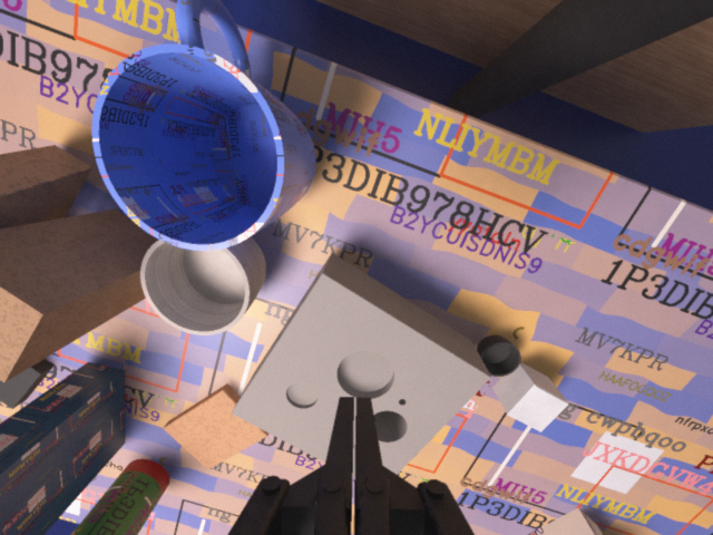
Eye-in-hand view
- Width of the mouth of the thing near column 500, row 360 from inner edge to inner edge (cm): 3.2cm
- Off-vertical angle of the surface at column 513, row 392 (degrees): 0°
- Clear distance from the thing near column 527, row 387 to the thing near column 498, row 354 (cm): 0.7cm
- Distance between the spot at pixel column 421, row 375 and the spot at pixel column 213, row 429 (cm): 23.0cm
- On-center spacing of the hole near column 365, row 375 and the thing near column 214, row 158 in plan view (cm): 18.0cm
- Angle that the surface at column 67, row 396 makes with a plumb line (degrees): 0°
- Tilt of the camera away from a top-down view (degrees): 18°
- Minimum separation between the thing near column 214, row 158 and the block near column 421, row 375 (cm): 4.7cm
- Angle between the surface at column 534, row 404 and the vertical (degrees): 90°
